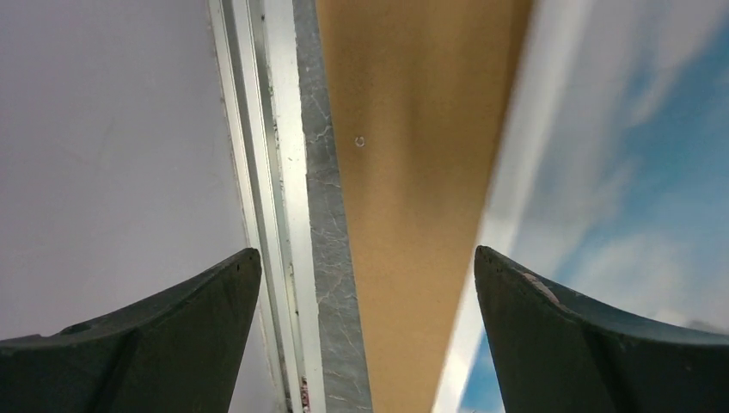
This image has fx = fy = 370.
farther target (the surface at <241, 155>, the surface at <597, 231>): The surface at <241, 155>
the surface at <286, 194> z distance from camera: 21.8cm
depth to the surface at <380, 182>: 18.0cm
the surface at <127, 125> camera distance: 18.6cm
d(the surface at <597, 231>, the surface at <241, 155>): 21.7cm
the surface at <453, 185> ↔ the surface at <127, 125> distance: 16.4cm
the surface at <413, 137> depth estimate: 16.4cm
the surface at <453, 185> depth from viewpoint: 16.8cm
